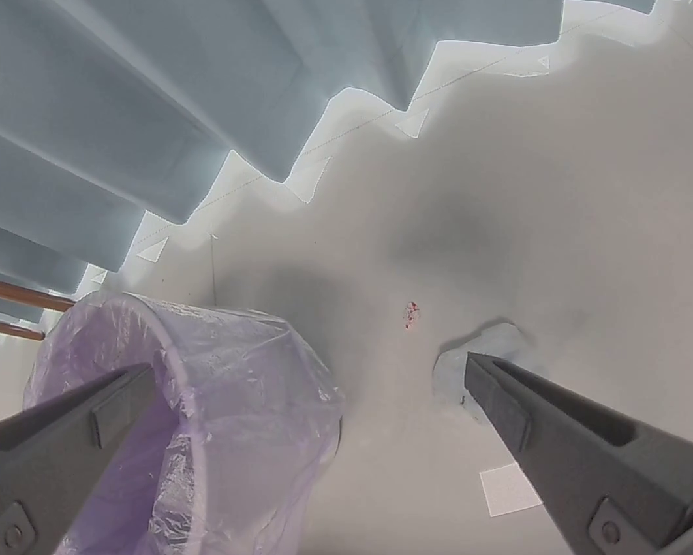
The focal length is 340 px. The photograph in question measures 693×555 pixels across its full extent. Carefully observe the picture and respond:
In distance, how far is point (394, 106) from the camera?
16.41 inches

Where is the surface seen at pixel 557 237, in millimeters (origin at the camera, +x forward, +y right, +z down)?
(334, 227, -35)

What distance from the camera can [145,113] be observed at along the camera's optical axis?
37.0 cm

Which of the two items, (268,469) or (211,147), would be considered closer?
(268,469)

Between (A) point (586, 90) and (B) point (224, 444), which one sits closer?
(B) point (224, 444)

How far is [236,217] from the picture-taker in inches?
20.82

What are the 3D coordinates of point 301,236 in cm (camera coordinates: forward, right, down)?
(47.3, -6.3, -5.7)

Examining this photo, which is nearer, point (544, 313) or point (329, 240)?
point (544, 313)

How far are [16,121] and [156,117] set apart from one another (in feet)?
0.612

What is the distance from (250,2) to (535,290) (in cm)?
43.7

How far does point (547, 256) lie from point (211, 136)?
1.611ft

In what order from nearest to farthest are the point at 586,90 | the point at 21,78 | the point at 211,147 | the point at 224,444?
the point at 224,444 → the point at 21,78 → the point at 586,90 → the point at 211,147

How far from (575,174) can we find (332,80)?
1.112 feet

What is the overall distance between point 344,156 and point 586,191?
1.062ft

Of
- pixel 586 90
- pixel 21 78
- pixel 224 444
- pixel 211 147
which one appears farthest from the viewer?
pixel 211 147

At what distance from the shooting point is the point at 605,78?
323mm

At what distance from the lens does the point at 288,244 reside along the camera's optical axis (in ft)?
1.570

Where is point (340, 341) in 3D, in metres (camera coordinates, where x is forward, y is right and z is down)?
(0.416, -0.006, 0.078)

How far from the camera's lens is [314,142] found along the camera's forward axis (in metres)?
0.495

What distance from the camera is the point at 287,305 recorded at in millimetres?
457

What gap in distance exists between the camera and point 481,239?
37.3 cm

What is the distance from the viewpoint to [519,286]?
1.129 ft

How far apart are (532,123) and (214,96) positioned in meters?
0.385
